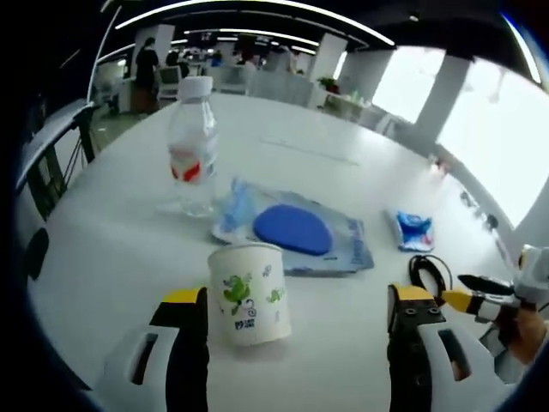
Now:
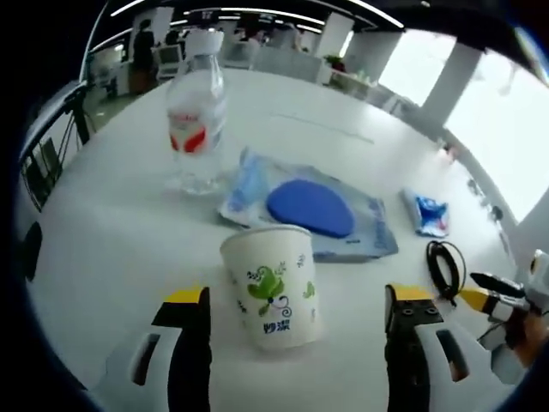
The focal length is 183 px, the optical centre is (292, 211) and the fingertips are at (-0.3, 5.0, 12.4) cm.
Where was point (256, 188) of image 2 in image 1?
[245, 212]
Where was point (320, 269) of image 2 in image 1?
[295, 281]
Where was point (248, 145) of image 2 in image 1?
[238, 174]
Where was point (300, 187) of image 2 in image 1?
[283, 211]
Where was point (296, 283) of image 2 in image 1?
[262, 289]
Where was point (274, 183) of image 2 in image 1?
[260, 208]
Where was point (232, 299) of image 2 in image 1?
[214, 306]
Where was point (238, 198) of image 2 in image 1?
[229, 222]
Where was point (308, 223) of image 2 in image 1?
[288, 243]
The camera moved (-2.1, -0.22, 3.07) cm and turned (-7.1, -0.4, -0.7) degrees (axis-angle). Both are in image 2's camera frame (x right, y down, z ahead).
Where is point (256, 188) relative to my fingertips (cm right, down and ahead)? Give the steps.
Same point in image 1: (245, 212)
Lens distortion: too large to triangulate
Estimated depth: about 21.5 cm
Right of the camera = (x - centre x) * depth / focal length = (256 - 292) * 21.5 / 183 = -4.2 cm
Down from the camera = (y - centre y) * depth / focal length = (188 - 211) * 21.5 / 183 = -2.7 cm
From the fingertips = (right, down, depth) - fingertips = (-4.2, -2.7, 21.5) - (-0.3, 5.0, 12.4) = (-3.9, -7.7, 9.1) cm
Is that point where the fingertips would close? no
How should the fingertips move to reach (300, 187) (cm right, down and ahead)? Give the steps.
Same point in image 1: (283, 211)
Lens distortion: small
Corrected for the turn = (283, 211) rotated by (7.1, 0.4, 0.7) degrees = (284, 188)
Shift in x = 284 - 300 = -16 px
Pixels from centre = 284 - 292 = -8 px
Depth = (focal length * move right - pixels from centre * move ahead) / shift = (183 * (-2.1) - (-8) * 3.07) / (-16) = (-384.3 - (-24.56)) / (-16) = -359.74 / (-16) = 22.5 cm
Right of the camera = (x - centre x) * depth / focal length = (300 - 292) * 22.5 / 183 = 1.0 cm
Down from the camera = (y - centre y) * depth / focal length = (187 - 211) * 22.5 / 183 = -3.0 cm
From the fingertips = (right, down, depth) - fingertips = (1.0, -3.0, 22.5) - (-0.3, 5.0, 12.4) = (1.3, -8.0, 10.1) cm
Is that point where the fingertips would close? no
